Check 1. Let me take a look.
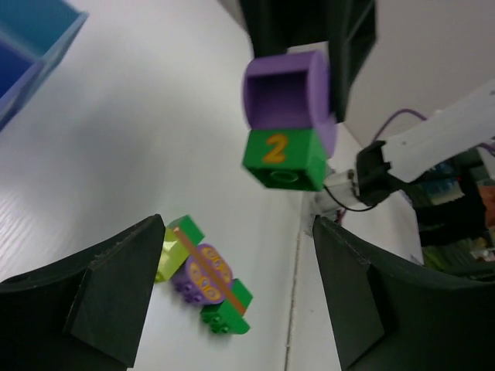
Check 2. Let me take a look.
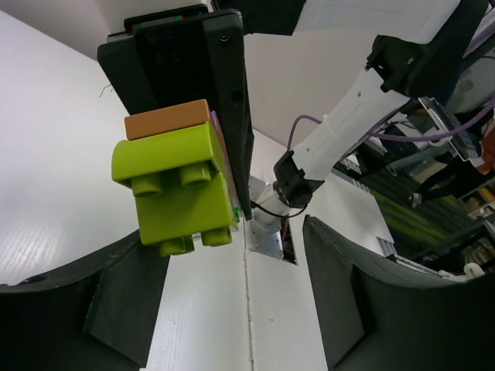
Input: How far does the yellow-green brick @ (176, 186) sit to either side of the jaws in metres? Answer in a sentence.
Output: I need to move sideways to line up with the yellow-green brick @ (176, 186), and the move is 0.019 meters left.
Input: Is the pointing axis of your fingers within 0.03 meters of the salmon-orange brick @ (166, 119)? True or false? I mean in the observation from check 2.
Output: False.
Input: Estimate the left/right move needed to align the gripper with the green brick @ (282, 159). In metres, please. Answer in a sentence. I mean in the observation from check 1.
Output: Laterally, the green brick @ (282, 159) lies away from the gripper tips by 0.021 meters right.
